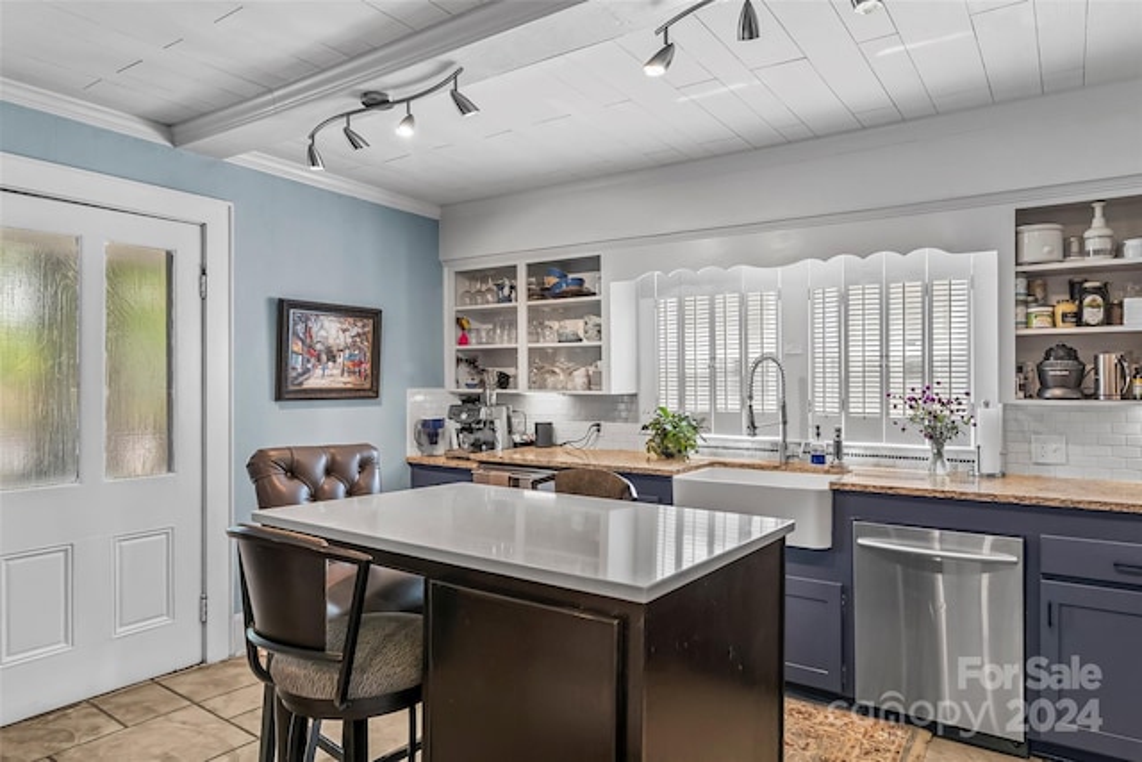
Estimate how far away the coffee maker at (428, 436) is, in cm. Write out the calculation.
Endpoints: (430, 417), (430, 455)
Physical span ≈ 23.6 cm
Span in pixels = 455 - 417 = 38 px
Focal length ≈ 740 px
Depth = focal length × physical span / span in pixels = 740 × 23.6 / 38 = 459.6 cm
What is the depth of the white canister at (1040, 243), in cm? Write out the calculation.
Endpoints: (1016, 243), (1064, 243)
Physical span ≈ 20.2 cm
Span in pixels = 1064 - 1016 = 48 px
Depth = focal length × physical span / span in pixels = 740 × 20.2 / 48 = 311.4 cm
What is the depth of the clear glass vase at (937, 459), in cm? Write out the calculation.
Endpoints: (937, 440), (937, 475)
Physical span ≈ 15.5 cm
Span in pixels = 475 - 440 = 35 px
Depth = focal length × physical span / span in pixels = 740 × 15.5 / 35 = 327.7 cm
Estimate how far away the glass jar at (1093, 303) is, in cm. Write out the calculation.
Endpoints: (1093, 281), (1093, 326)
Physical span ≈ 19.0 cm
Span in pixels = 326 - 281 = 45 px
Depth = focal length × physical span / span in pixels = 740 × 19.0 / 45 = 312.4 cm
